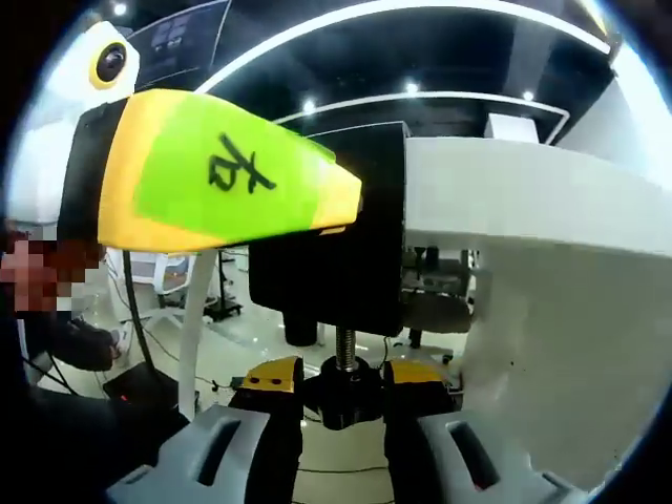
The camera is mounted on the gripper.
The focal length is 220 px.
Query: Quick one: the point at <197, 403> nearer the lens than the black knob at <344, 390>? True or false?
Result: False.
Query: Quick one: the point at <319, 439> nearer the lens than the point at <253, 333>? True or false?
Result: True.
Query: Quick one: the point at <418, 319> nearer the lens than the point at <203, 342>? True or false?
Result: True.
